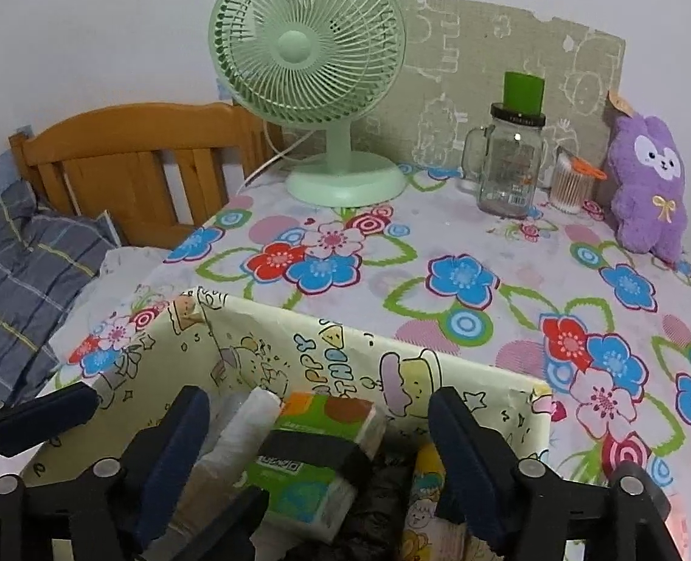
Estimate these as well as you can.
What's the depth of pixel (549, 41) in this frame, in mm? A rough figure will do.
407
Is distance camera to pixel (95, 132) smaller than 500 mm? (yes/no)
no
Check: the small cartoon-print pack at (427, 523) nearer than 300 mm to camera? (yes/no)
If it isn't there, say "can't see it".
yes
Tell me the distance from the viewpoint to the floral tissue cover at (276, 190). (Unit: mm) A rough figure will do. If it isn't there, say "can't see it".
can't see it
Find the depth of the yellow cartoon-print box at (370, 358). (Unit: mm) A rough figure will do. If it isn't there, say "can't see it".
171
